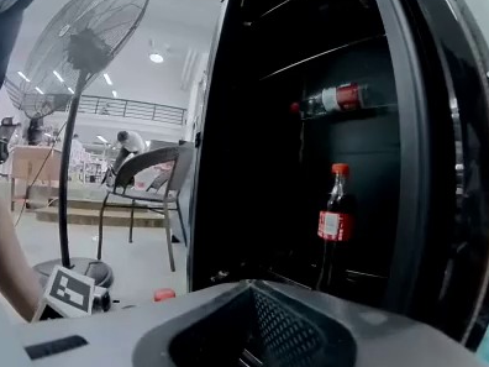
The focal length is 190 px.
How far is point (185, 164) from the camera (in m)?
1.097
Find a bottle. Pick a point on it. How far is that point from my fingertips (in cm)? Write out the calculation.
Where the fingertips would meet: pixel (243, 278), depth ~ 10.7 cm
Bottle: pixel (336, 224), depth ~ 27.8 cm
Forward = object depth - fingertip depth = 27.8 - 10.7 = 17.1 cm
Right of the fingertips ~ 13.6 cm
Down from the fingertips ~ 0.0 cm
Straight-line distance = sqrt(forward**2 + right**2 + down**2) = sqrt(17.1**2 + 13.6**2 + 0.0**2) = 21.8 cm
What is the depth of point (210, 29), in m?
2.615
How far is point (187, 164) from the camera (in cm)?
111.3
